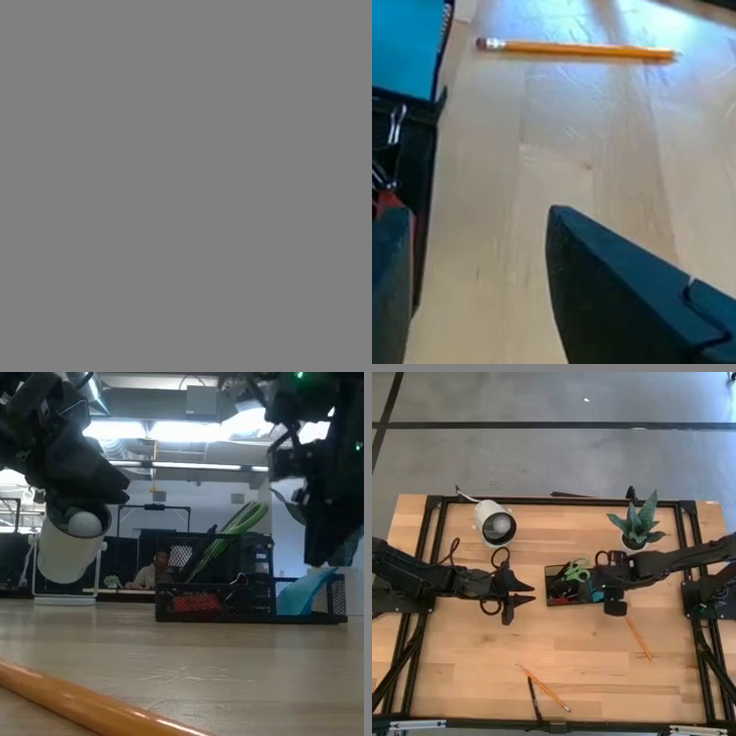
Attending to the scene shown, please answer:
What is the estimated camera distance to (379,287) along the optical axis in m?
0.070

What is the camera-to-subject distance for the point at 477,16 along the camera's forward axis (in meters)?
0.440

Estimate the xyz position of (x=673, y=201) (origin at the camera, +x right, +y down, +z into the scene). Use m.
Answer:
(0.071, 0.011, 0.377)

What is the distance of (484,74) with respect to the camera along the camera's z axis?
390 mm

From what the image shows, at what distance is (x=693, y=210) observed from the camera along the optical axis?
0.380 meters

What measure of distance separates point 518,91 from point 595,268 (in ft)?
1.045

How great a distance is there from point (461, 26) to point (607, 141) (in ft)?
0.468

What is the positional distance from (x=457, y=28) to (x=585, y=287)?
36.4 cm

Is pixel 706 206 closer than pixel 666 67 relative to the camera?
Yes

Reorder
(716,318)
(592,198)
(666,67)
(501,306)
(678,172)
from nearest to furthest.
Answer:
1. (716,318)
2. (501,306)
3. (592,198)
4. (678,172)
5. (666,67)

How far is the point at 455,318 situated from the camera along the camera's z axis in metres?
0.251

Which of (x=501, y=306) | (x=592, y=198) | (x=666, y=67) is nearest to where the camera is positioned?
(x=501, y=306)

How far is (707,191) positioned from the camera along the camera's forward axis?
0.398m

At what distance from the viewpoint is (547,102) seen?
15.62 inches

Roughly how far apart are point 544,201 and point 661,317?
0.260 m

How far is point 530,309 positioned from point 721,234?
15.2 centimetres

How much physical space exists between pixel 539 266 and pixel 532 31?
0.232m

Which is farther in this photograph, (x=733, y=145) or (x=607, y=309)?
(x=733, y=145)

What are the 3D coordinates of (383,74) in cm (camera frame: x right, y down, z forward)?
(-8.7, -5.5, 27.4)

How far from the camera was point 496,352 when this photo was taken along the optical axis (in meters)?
0.249

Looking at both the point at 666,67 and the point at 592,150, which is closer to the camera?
the point at 592,150

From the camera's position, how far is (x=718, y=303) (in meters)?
0.075

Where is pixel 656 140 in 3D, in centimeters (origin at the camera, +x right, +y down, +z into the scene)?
(6.8, -3.0, 41.6)
